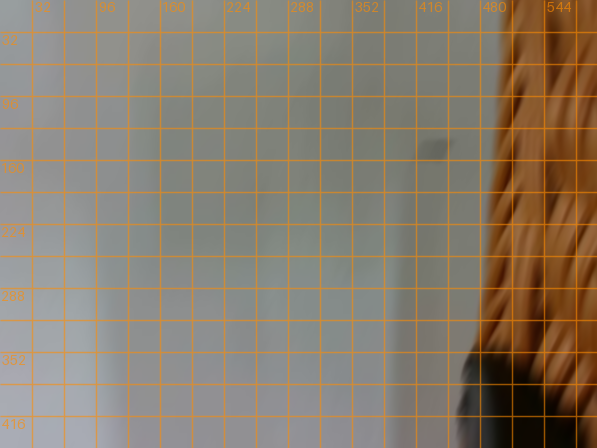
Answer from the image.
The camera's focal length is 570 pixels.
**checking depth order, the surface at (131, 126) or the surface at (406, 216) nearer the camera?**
The surface at (131, 126)

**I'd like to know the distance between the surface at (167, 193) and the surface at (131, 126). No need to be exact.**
2 centimeters

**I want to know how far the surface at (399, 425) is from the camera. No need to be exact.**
24 centimeters

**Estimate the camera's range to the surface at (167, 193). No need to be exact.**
17 centimeters

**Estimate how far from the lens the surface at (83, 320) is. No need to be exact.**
17 centimeters

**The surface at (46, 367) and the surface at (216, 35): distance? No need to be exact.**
11 centimeters

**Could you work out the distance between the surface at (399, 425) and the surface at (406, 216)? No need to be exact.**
9 centimeters

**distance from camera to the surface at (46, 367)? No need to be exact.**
17 centimeters

